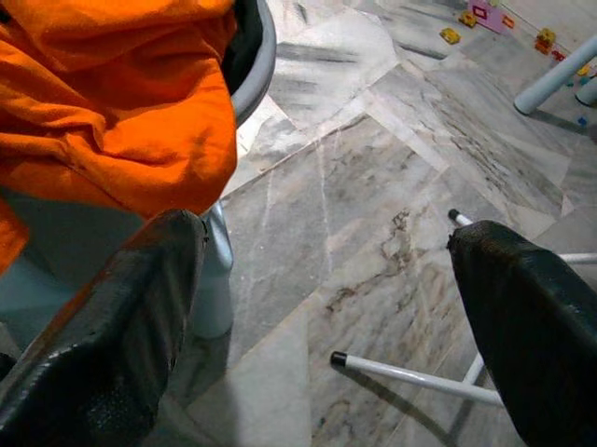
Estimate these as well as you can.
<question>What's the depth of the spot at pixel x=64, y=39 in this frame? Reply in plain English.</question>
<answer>The distance between the lens and the spot at pixel x=64, y=39 is 6.8 in.</answer>
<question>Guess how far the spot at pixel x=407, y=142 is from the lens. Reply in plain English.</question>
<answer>Measured from the camera, the spot at pixel x=407, y=142 is 44.5 in away.</answer>
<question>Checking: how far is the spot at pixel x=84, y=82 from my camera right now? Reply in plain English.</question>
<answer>The spot at pixel x=84, y=82 has a depth from the camera of 7.4 in.</answer>
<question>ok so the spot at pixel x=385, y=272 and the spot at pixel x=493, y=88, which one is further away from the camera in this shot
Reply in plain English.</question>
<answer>Of the spot at pixel x=385, y=272 and the spot at pixel x=493, y=88, the one with the larger depth is the spot at pixel x=493, y=88.</answer>
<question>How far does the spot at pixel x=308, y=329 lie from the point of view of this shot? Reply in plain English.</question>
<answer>The depth of the spot at pixel x=308, y=329 is 30.6 in.</answer>
